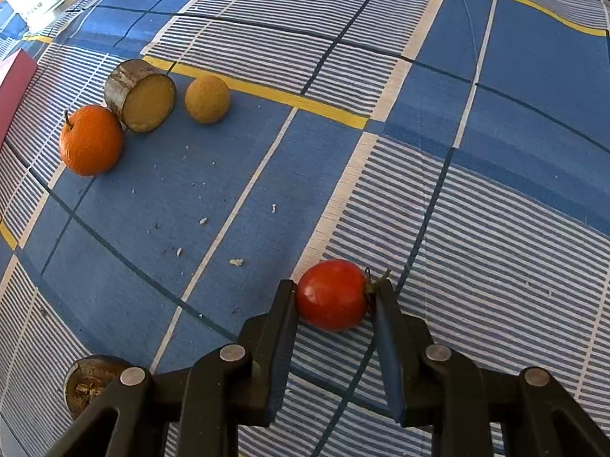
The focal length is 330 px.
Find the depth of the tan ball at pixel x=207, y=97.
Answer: 14.9 centimeters
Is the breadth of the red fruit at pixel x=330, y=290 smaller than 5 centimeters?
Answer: Yep
